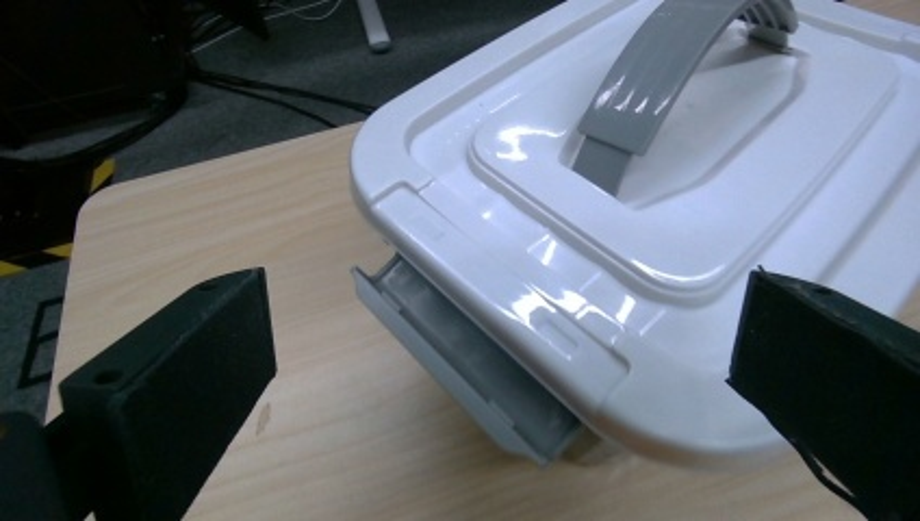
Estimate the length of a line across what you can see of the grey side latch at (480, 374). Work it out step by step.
Physical size: about 8.3 cm
Edges: (378, 272), (560, 454)
Size in the image = sqrt((560 - 378)^2 + (454 - 272)^2) = 257 px
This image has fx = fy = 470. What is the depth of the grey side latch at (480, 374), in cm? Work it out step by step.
Depth = focal length * physical size / size in the image = 470 * 8.3 / 257 = 15.2 cm
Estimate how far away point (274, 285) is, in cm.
29.8
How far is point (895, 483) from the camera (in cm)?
6.2
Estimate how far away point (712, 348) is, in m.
0.13
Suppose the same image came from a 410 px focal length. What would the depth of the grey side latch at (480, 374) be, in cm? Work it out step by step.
Depth = focal length * physical size / size in the image = 410 * 8.3 / 257 = 13.2 cm
